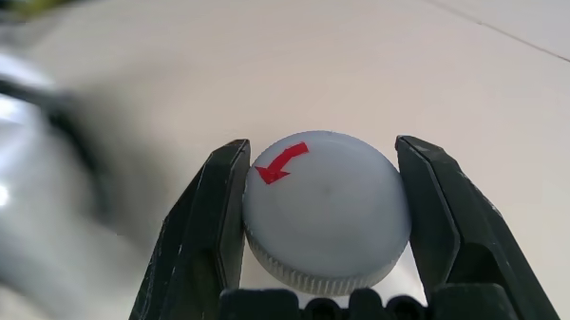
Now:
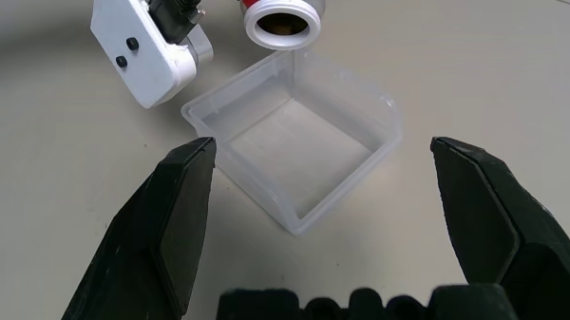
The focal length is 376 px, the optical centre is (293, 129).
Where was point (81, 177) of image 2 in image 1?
hidden
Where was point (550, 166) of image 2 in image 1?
out of view
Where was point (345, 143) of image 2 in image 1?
hidden
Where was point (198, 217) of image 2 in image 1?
on the gripper
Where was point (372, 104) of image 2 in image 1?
hidden
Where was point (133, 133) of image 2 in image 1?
hidden
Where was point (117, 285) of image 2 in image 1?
on the gripper
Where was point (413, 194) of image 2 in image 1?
out of view
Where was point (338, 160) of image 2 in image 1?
out of view
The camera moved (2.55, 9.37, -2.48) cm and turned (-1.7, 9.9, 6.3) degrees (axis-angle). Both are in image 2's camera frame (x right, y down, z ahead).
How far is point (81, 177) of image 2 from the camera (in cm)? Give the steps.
Same point in image 1: hidden, so can't triangulate
Depth by eye ≈ 26.9 cm
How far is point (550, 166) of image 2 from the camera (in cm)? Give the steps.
Same point in image 1: out of view, so can't triangulate
Depth by eye ≈ 25.1 cm
